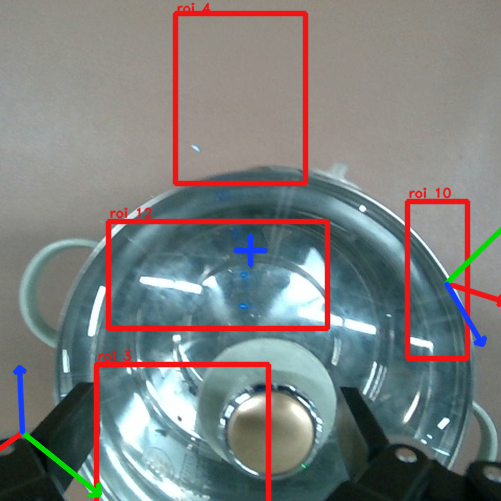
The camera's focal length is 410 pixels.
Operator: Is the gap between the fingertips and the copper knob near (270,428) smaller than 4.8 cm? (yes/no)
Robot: yes
